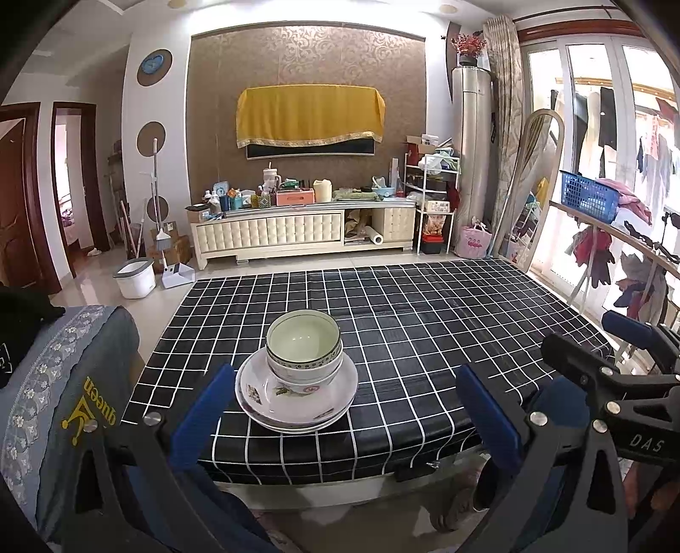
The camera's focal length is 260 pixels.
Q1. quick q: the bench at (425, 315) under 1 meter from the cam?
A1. yes

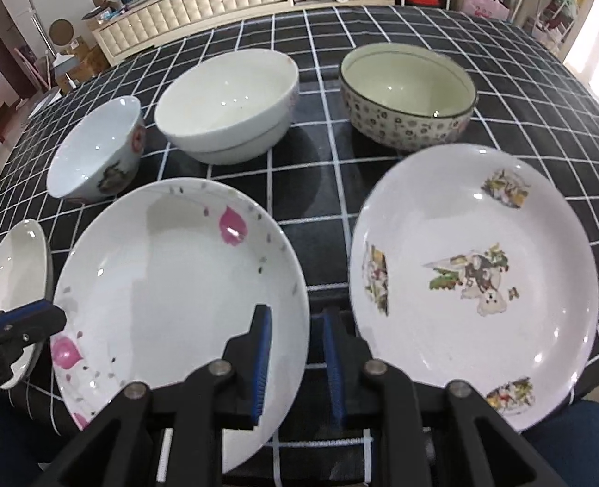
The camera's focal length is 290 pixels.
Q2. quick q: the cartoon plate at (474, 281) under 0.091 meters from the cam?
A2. no

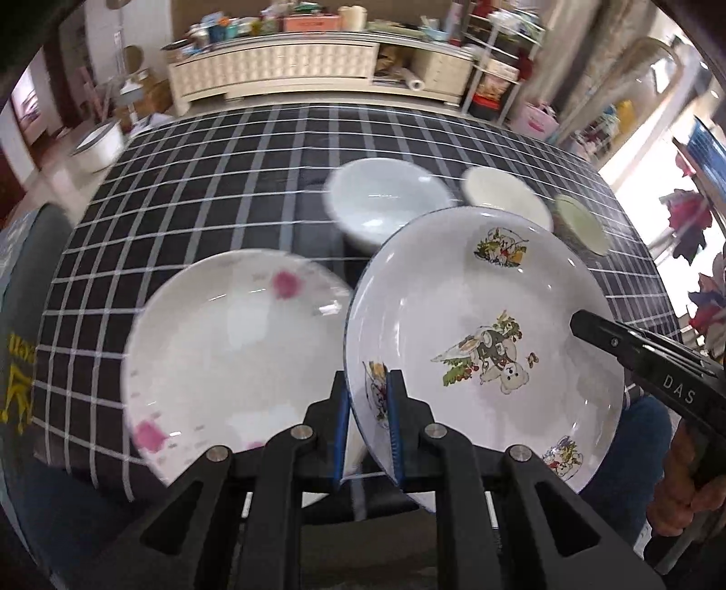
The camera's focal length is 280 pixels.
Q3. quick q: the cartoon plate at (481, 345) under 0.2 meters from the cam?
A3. yes

